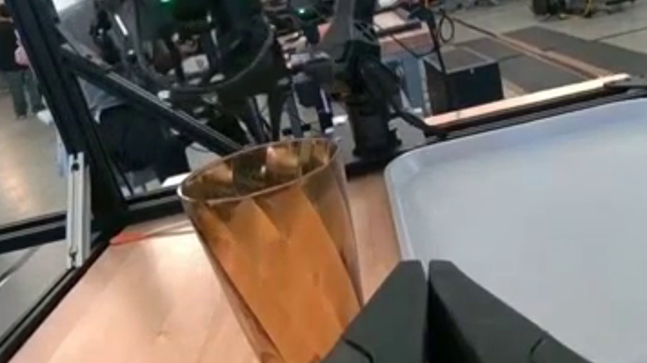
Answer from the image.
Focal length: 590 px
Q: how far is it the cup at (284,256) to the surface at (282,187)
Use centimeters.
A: Approximately 3.5 centimeters.
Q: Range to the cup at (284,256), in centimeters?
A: I'd estimate 29.5 centimeters.
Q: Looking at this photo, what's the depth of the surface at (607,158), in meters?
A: It's about 0.601 meters away.
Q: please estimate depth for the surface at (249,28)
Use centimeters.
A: I'd estimate 63.5 centimeters.
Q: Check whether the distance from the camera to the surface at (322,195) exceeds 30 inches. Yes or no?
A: No.
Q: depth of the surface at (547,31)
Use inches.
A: Approximately 185.4 inches.
